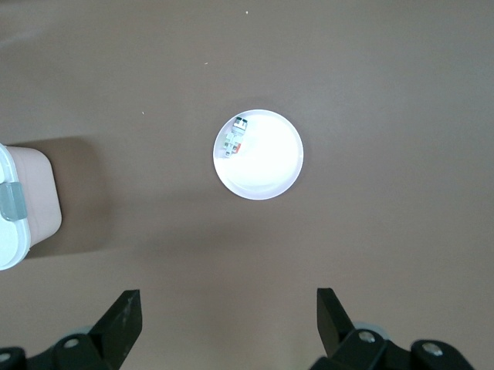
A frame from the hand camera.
Q1. teleop here, will the white plate fit between the pads at 10 cm open? Format: JSON
A1. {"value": false}

Q2. How much distance separates the camera from the white plate, in centimetres? Format: JSON
A2. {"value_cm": 62.8}

